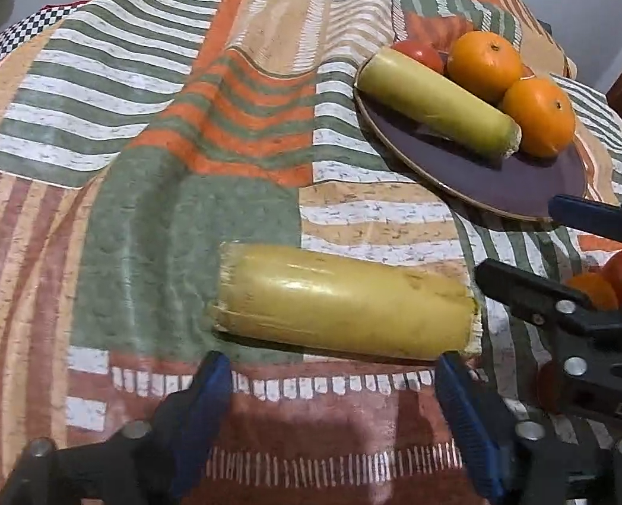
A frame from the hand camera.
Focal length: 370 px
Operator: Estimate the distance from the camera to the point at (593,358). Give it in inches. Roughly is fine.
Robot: 3
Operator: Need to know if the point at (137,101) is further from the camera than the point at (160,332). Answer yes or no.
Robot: yes
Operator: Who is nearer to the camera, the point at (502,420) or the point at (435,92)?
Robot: point at (502,420)
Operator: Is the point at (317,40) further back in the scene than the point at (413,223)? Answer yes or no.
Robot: yes
